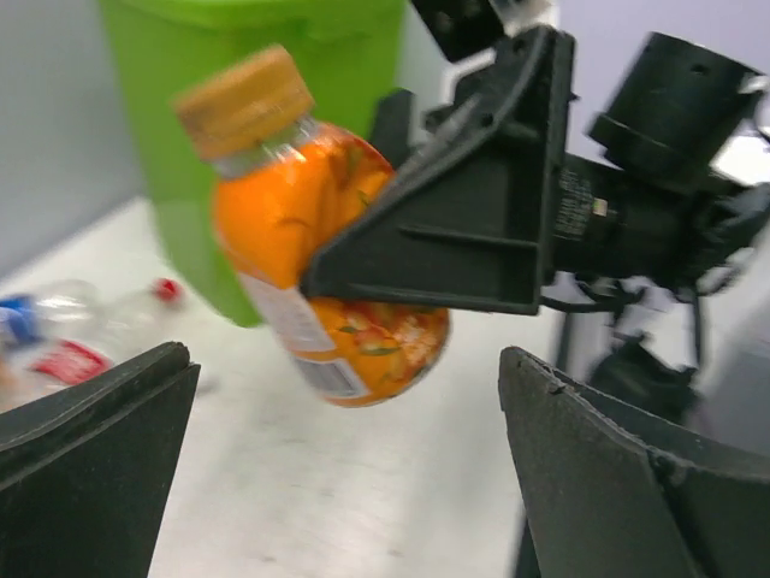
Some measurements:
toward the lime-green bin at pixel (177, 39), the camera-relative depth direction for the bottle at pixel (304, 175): farther
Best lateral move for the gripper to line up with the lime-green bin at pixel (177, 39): left.
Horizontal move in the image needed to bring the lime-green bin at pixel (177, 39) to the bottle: right.
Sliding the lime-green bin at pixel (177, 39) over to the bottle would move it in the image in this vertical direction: down.
